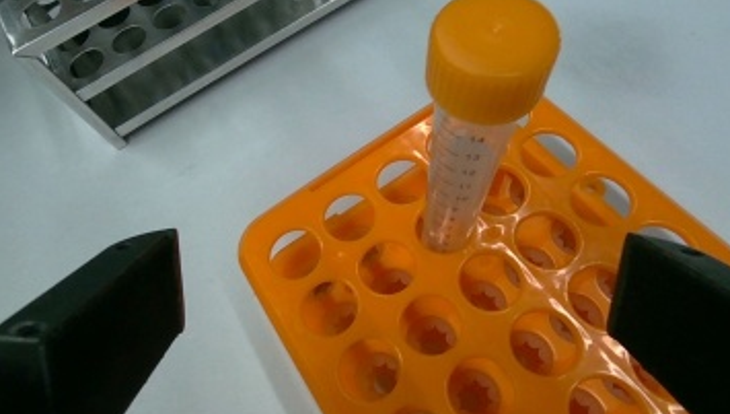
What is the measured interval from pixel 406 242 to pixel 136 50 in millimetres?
167

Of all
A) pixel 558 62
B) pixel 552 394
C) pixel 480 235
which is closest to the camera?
pixel 552 394

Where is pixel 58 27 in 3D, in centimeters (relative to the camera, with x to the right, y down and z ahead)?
(-12.9, -7.6, 18.3)

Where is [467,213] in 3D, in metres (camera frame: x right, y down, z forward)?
(0.027, 0.002, 0.118)

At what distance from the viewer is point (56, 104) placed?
26.7cm

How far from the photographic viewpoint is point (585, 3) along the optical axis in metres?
0.249

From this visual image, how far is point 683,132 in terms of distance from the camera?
0.206 m

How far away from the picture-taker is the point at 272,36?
25.1 centimetres

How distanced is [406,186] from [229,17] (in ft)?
0.523

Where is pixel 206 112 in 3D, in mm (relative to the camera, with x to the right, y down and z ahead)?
(-89, -53, 249)

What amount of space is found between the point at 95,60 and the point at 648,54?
27.6 cm

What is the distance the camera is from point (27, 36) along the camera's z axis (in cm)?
18.3

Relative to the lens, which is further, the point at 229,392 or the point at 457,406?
the point at 229,392

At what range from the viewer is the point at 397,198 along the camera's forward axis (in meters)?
0.157

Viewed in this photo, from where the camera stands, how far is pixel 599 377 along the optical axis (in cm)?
12.2

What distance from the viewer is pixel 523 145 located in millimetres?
158

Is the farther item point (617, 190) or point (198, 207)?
point (198, 207)

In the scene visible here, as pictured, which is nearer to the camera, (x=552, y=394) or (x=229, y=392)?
(x=552, y=394)

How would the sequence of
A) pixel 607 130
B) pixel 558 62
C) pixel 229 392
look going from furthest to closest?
1. pixel 558 62
2. pixel 607 130
3. pixel 229 392

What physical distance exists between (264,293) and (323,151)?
0.328 feet

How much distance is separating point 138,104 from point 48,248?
0.287 feet

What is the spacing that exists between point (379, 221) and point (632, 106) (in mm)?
148

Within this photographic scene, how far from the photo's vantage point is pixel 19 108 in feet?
0.884
